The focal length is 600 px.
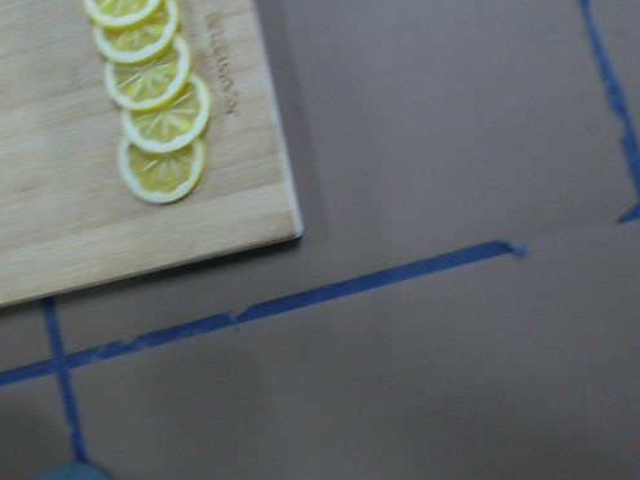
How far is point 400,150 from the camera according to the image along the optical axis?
0.39m

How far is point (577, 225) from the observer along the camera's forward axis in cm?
37.1

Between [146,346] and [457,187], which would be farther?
[146,346]

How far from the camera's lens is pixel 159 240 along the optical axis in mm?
391

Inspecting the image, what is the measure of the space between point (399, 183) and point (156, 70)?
0.17 meters

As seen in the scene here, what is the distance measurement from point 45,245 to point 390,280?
0.23 meters

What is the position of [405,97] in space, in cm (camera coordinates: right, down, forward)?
(5.6, -9.3, 38.5)

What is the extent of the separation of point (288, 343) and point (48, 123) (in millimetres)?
221

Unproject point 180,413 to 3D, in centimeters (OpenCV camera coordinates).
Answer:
(-9.4, 11.6, 40.3)

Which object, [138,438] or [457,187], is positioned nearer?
[457,187]

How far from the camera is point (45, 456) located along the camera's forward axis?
41.5cm

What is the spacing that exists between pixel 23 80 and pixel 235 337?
0.751 feet

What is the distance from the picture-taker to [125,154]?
0.39 metres

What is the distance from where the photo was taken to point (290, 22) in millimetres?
395

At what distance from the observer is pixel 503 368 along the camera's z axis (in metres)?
0.38

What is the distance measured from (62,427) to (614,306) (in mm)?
371

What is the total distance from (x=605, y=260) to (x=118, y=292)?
0.32 metres

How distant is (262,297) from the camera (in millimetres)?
396

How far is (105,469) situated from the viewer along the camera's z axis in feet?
1.34

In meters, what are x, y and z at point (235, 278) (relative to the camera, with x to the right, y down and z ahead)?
(-0.056, 0.025, 0.399)

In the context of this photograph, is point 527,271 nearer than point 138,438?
Yes
